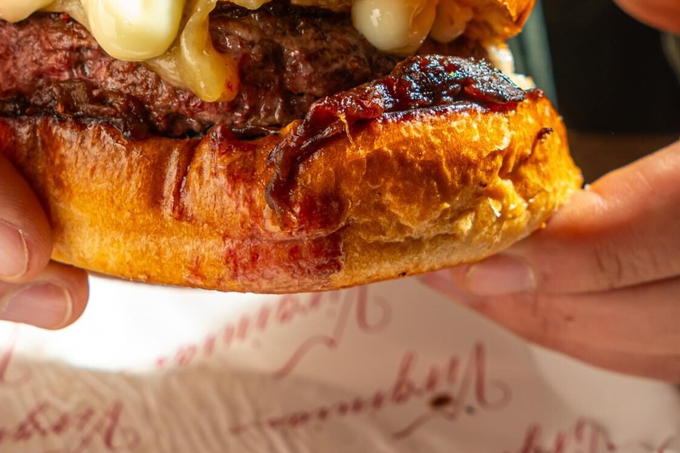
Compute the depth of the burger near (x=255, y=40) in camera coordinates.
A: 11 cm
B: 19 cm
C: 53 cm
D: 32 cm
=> D
